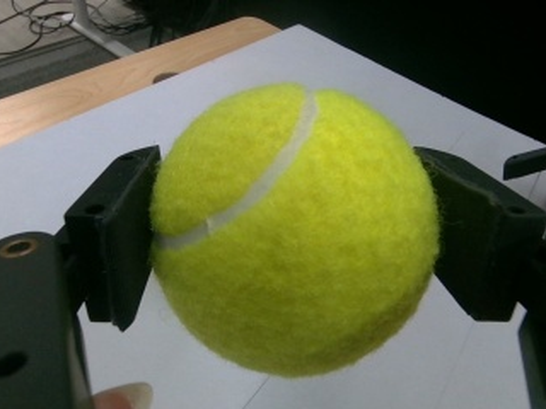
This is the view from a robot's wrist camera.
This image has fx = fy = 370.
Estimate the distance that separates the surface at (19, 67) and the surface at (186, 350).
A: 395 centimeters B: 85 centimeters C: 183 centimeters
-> C
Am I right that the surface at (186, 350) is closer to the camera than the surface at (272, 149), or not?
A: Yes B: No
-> B
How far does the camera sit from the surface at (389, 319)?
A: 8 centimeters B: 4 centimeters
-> A
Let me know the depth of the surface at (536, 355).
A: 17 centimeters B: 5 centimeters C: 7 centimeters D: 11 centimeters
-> C
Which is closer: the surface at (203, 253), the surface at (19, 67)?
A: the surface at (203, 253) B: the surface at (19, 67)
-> A
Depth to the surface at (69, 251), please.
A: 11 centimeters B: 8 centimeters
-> B
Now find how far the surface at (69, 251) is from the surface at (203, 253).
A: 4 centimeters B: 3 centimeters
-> B
